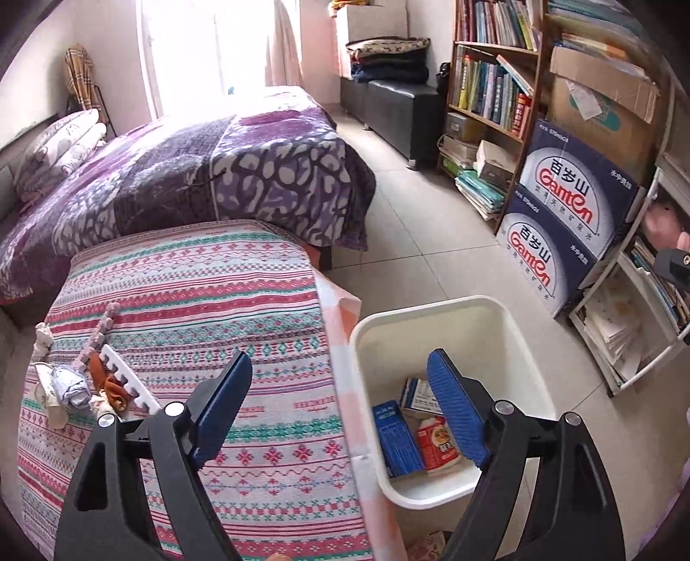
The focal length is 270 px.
What is the Euclidean distance between the surface at (421, 96) and the surface at (270, 93)?
(A) 37.3 centimeters
(B) 75.0 centimeters
(C) 52.9 centimeters
(D) 106.4 centimeters
Answer: B
If I'm looking through this camera, how far away is the surface at (244, 230)?
(A) 176.8 centimeters
(B) 86.9 centimeters
(C) 21.0 centimeters
(D) 42.7 centimeters
Answer: D
the surface at (420, 487) further than 50 centimeters from cam
(A) No
(B) Yes
Answer: A
If you stretched a string from the surface at (420, 487) straight to the surface at (283, 104), how long would it be?
(A) 113.2 centimeters
(B) 214.0 centimeters
(C) 59.9 centimeters
(D) 31.7 centimeters
Answer: A
Please determine how far apart the surface at (501, 245) and the surface at (244, 230) are.
(A) 37.0 centimeters
(B) 80.3 centimeters
(C) 17.0 centimeters
(D) 7.8 centimeters
Answer: B
How much further away from here is the surface at (501, 245) than the surface at (221, 183)?
(A) 48.7 centimeters
(B) 32.9 centimeters
(C) 72.1 centimeters
Answer: B
Is the surface at (421, 96) less than 39 centimeters out from the lens?
(A) Yes
(B) No
Answer: B
Please tell me the depth of the surface at (270, 93) as seen from the camera.
(A) 66.4 centimeters
(B) 106.9 centimeters
(C) 41.3 centimeters
Answer: B
